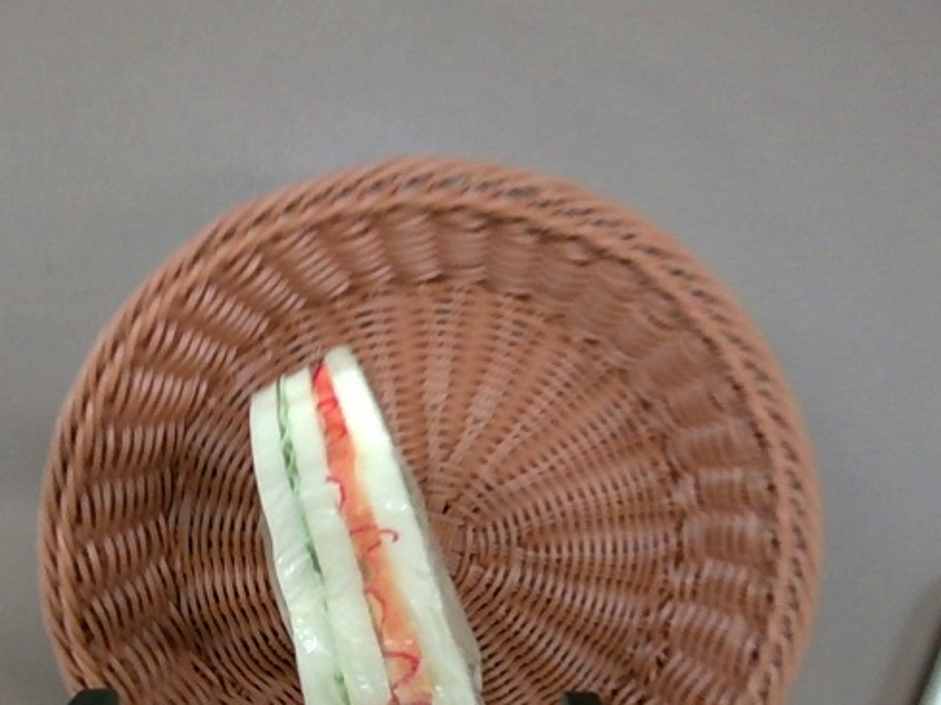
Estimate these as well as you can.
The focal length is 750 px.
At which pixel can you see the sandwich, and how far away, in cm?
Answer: <360, 552>, 23 cm
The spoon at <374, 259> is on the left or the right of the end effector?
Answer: Not in view.
